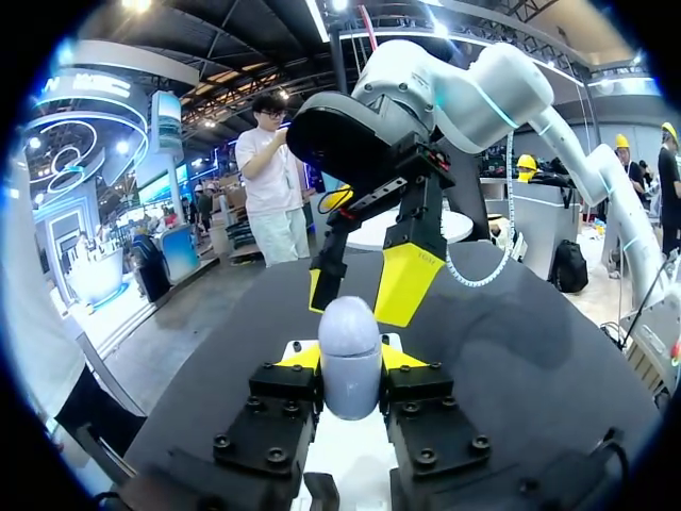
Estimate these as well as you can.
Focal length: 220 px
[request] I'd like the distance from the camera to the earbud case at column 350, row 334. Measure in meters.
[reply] ~0.08 meters
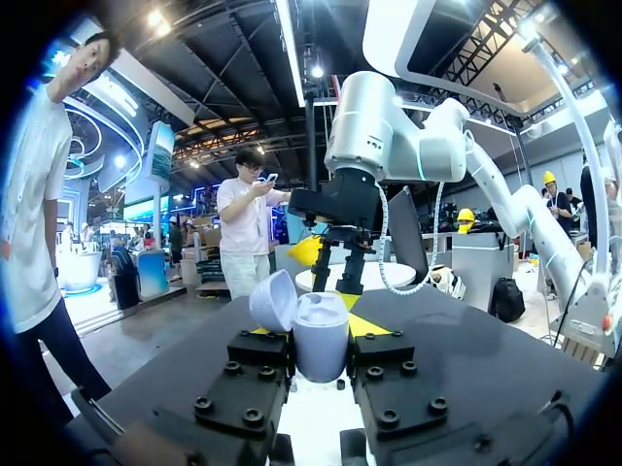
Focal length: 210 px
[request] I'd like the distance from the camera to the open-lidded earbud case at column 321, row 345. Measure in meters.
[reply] ~0.08 meters
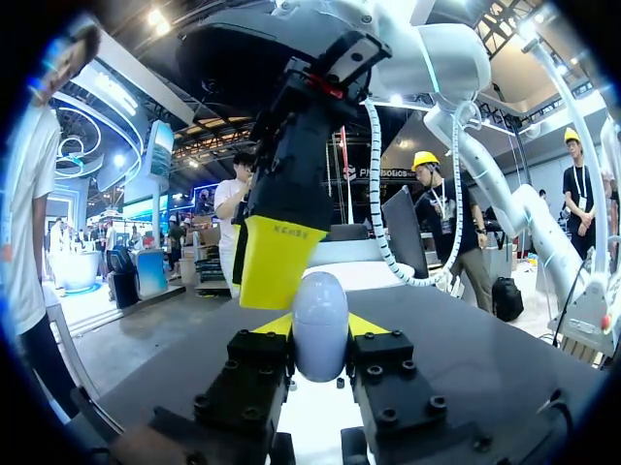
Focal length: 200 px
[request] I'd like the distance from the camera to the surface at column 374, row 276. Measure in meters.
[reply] ~0.92 meters
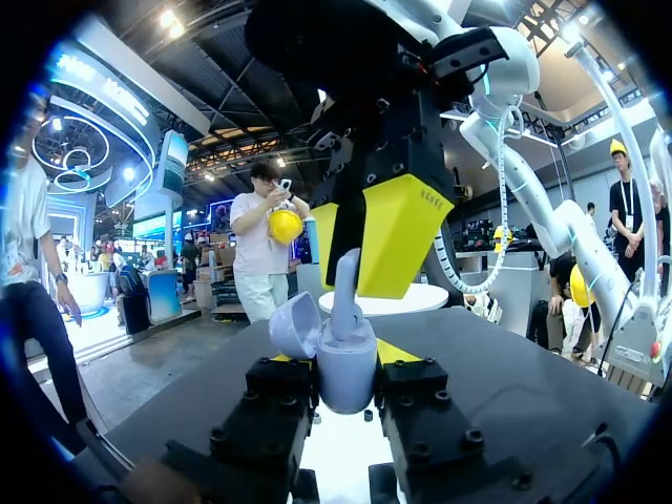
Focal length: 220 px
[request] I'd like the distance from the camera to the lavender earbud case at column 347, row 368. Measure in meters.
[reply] ~0.08 meters
